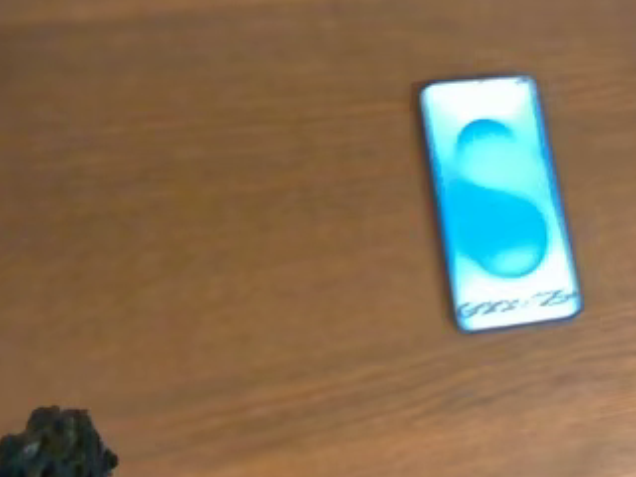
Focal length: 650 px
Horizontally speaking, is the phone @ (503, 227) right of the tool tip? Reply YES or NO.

YES

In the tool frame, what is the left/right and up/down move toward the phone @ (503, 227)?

right 5.6 centimetres, down 10.6 centimetres

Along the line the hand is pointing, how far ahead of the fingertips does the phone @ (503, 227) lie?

27.7 centimetres

